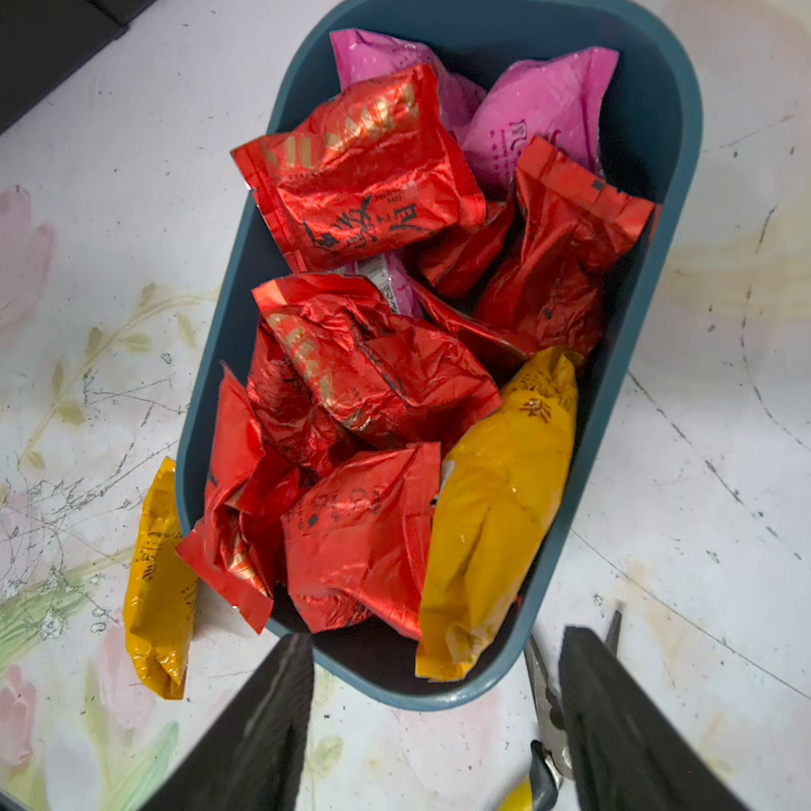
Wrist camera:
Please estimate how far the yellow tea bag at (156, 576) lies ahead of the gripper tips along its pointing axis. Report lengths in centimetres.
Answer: 10.5 centimetres.
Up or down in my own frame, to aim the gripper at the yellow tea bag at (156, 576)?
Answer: Down.
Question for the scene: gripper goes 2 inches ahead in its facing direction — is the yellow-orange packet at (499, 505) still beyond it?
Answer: No.
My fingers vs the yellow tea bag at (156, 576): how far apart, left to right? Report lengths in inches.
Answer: Left 5.6 inches.
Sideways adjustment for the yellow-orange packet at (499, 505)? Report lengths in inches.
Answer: Right 0.7 inches.
